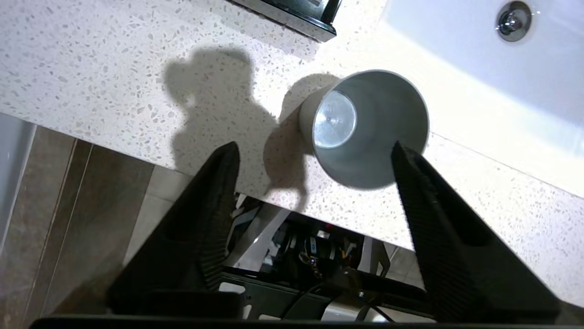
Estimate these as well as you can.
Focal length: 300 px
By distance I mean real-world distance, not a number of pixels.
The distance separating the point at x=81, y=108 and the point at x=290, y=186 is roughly 20.3 cm.
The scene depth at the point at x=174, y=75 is 26.6 cm.
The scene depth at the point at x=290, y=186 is 30.2 cm.
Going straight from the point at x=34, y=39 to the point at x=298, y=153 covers 24.5 cm.
